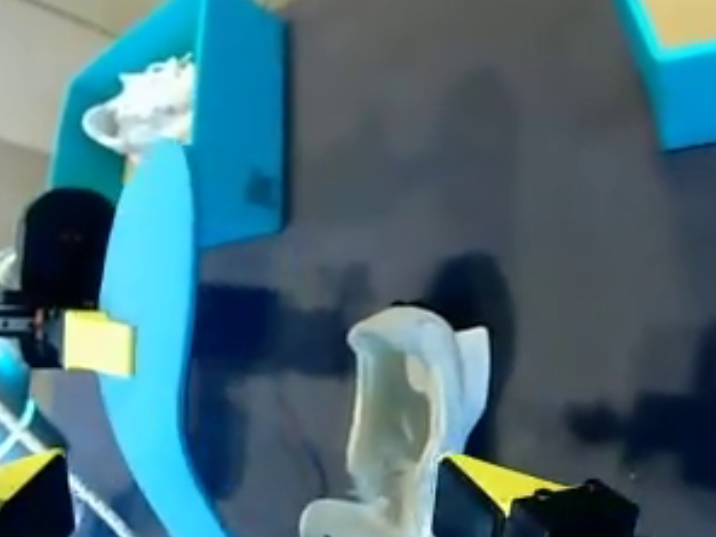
Looking through the camera, the shoe at pixel (400, 419) is about 41.6 centimetres away.
The surface at (284, 349) has a depth from the camera of 54.6 centimetres.
The surface at (252, 61) and the shoe at pixel (400, 419) are 43.3 centimetres apart.
Ranking the surface at (443, 339) and the insole at pixel (160, 335) by depth, the farther comes out as the surface at (443, 339).
From the surface at (284, 349) to the insole at pixel (160, 335) it is 36.7 centimetres.
The z-distance from the camera to the surface at (252, 61) is 56.6 centimetres.
Seen from the camera, the surface at (245, 211) lies at a depth of 52.7 centimetres.
In camera coordinates, the surface at (605, 468) has a depth of 34.7 centimetres.
